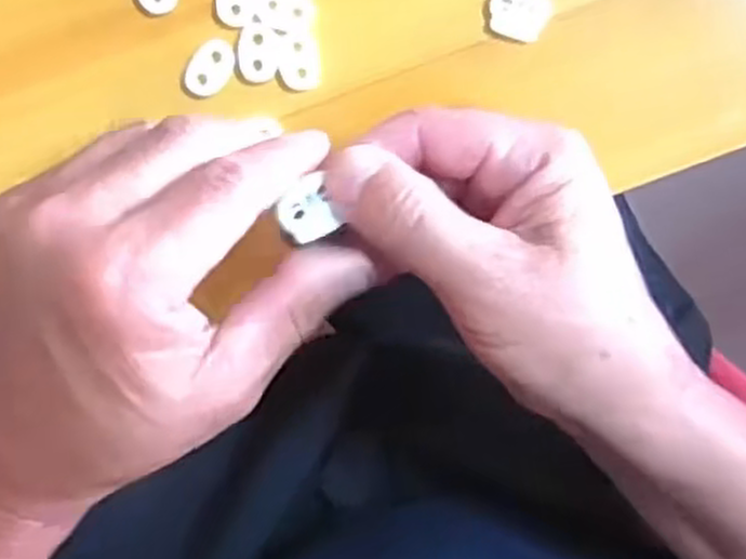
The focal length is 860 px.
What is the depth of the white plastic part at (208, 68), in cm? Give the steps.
Edge pixels: (209, 39), (209, 98)
Real span ≈ 2.3 cm
Span in pixels = 98 − 39 = 59 px
Depth = focal length × real span / span in pixels = 860 × 2.3 / 59 = 33.5 cm
